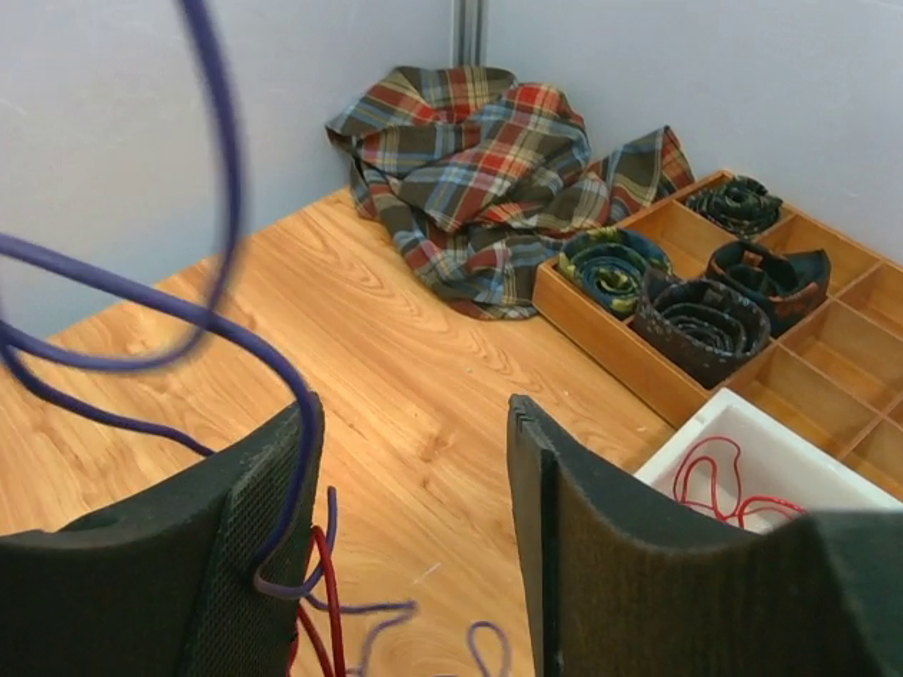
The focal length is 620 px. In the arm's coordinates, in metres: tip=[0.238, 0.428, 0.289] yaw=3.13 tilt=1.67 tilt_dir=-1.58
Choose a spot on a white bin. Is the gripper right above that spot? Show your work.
White bin: at (789, 470)
Spot straight below the gripper: below the image
Gap right in the image ~ 0.226 m
Gap up in the image ~ 0.123 m
Image right, in the arm's axes = (cos(yaw), sin(yaw)) = (cos(3.13), sin(3.13)) = (-1.000, 0.012)
Image up, in the arm's axes = (-sin(yaw), cos(yaw)) = (-0.012, -1.000)
Move = gap right * image right + gap up * image up = 0.226 * (-1.000, 0.012) + 0.123 * (-0.012, -1.000) = (-0.227, -0.120) m
New position = tip + move = (0.238, 0.428) + (-0.227, -0.120) = (0.011, 0.308) m
Distance to move = sqrt((-0.227)**2 + (-0.120)**2) = 0.257 m
Lined up (within 0.02 m)? 0.257 >= 0.02, so no
